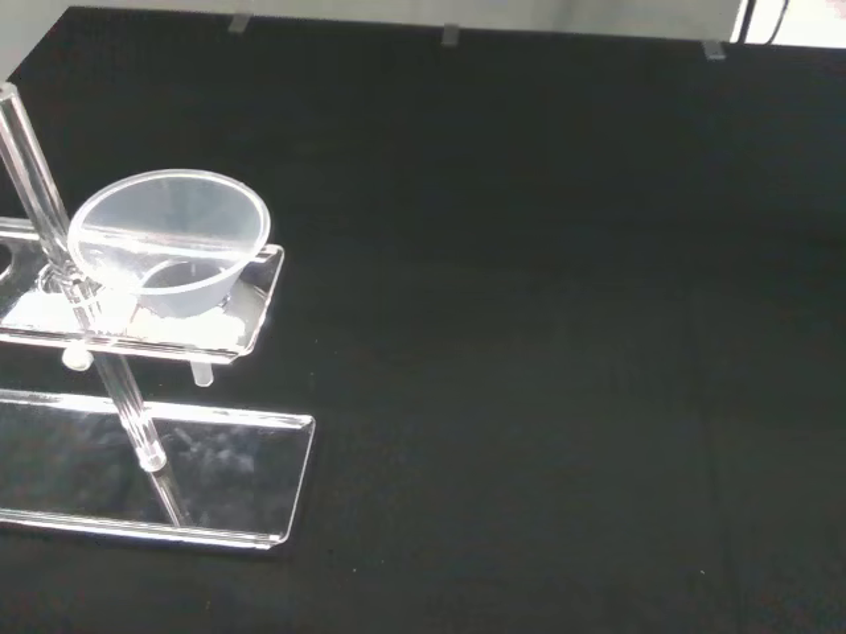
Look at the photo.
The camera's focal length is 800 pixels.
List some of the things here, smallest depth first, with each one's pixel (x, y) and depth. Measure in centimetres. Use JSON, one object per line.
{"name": "clear plastic cup", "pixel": [176, 241], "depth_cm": 41.9}
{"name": "clear acrylic stand", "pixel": [124, 465], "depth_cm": 53.8}

